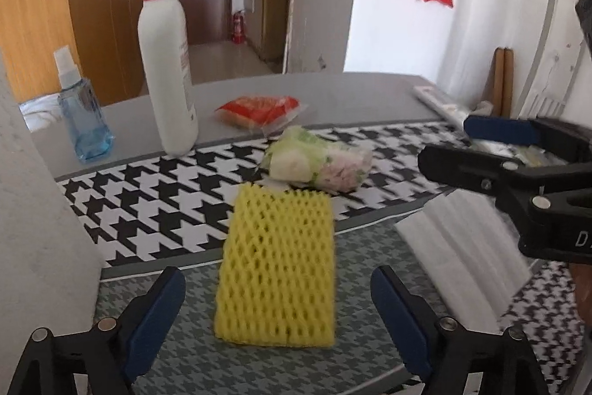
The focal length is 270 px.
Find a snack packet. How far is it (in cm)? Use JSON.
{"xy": [260, 109], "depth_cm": 26.8}
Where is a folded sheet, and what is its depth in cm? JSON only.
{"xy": [461, 258], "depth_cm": 16.6}
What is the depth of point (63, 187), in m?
0.214
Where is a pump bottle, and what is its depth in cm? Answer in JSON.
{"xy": [167, 67], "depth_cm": 18.3}
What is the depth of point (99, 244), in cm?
17.4
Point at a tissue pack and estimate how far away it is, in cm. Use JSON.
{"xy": [318, 165], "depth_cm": 20.4}
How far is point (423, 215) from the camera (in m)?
0.190
